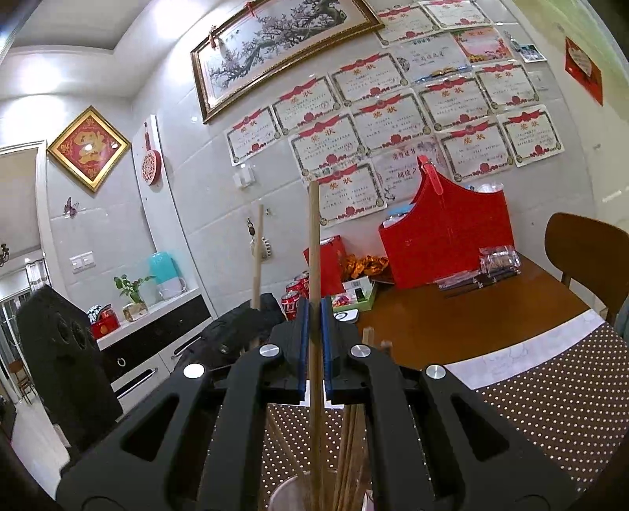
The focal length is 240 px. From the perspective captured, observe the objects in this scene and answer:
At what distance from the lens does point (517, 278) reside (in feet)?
1.462

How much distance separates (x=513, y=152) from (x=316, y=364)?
977mm

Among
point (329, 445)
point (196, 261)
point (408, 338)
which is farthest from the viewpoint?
point (196, 261)

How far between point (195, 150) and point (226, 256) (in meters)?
0.603

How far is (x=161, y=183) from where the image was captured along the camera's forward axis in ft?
4.120

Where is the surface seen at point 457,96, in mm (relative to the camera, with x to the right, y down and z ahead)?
(519, -537, 661)

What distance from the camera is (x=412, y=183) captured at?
2.659ft

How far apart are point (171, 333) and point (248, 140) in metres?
1.044

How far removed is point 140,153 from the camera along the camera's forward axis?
1.272 m

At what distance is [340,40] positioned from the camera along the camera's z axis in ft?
2.409

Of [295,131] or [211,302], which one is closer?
[295,131]

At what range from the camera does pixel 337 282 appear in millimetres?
845

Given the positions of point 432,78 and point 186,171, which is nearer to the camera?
point 432,78

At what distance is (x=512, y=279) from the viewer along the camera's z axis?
457 millimetres

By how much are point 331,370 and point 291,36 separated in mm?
1222

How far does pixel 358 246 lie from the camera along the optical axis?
938mm

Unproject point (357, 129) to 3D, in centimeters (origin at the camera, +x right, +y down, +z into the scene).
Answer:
(15.6, -42.4, 83.5)
